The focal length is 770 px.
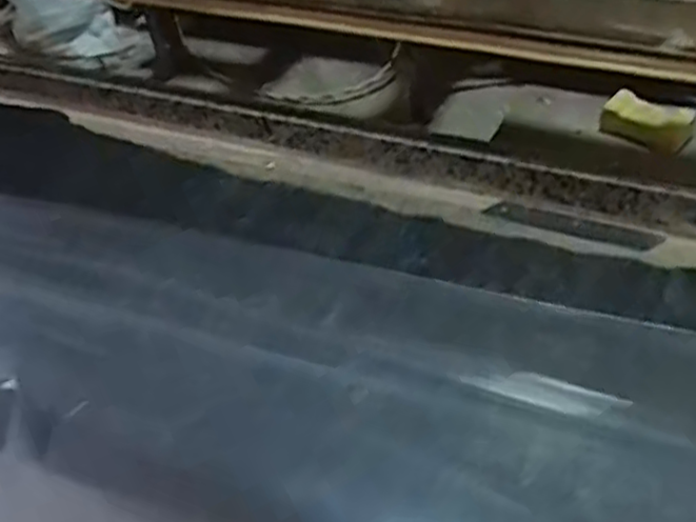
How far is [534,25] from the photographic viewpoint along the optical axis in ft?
1.282

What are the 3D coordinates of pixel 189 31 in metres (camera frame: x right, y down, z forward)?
(-0.129, -0.186, 0.638)

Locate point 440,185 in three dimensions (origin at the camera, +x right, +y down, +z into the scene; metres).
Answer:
(0.057, -0.047, 0.478)

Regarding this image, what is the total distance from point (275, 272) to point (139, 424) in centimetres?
10.5

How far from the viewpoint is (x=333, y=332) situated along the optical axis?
39.1cm

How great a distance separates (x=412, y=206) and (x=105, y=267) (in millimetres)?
180

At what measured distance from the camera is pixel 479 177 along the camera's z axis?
0.463 metres

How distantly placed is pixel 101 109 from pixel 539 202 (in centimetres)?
31.9

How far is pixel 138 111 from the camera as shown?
552 millimetres

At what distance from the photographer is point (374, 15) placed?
426 millimetres

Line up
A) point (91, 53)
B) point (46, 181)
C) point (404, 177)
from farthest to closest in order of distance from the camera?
1. point (91, 53)
2. point (46, 181)
3. point (404, 177)

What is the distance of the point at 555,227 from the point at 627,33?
0.117 metres

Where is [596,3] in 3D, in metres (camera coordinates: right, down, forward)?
(0.119, -0.123, 0.370)

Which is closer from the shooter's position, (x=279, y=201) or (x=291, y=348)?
(x=291, y=348)

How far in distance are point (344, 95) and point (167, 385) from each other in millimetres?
263

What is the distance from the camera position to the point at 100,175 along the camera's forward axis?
555 mm

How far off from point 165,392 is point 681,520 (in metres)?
0.242

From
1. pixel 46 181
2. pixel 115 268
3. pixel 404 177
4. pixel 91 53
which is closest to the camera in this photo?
pixel 115 268

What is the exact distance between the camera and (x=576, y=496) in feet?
1.051

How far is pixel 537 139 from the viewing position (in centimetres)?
46.4

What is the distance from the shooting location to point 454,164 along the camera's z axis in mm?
466

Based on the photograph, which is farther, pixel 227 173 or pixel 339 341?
pixel 227 173

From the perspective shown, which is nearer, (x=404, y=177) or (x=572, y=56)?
(x=572, y=56)
